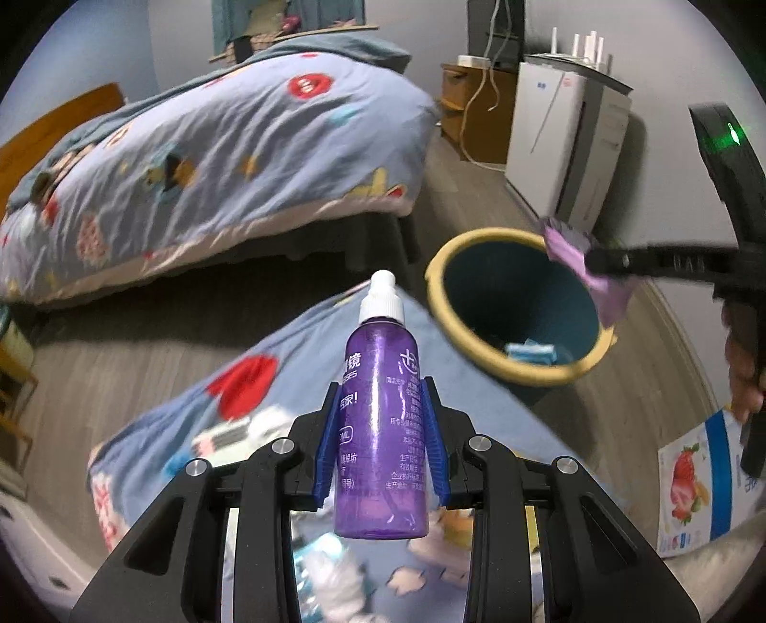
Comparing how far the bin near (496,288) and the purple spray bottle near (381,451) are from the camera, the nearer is the purple spray bottle.
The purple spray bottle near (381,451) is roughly 29 mm across.
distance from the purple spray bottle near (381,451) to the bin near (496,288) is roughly 447 mm
